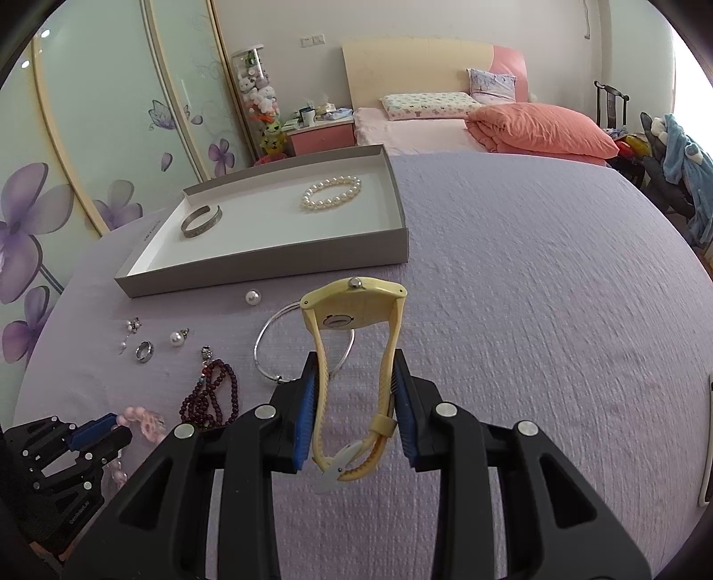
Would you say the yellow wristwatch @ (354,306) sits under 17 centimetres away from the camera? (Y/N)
Y
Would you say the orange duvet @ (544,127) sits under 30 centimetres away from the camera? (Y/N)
N
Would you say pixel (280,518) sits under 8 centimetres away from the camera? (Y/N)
N
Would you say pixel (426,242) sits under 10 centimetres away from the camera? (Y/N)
N
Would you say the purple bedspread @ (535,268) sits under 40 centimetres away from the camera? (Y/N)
Y
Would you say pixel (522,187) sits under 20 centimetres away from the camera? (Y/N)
N
